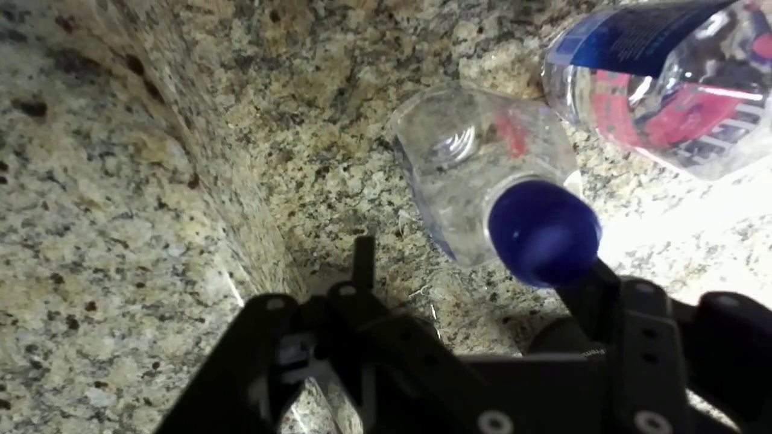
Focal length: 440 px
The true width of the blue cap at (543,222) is 1.3 inches.
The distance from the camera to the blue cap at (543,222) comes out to 5.0 inches.
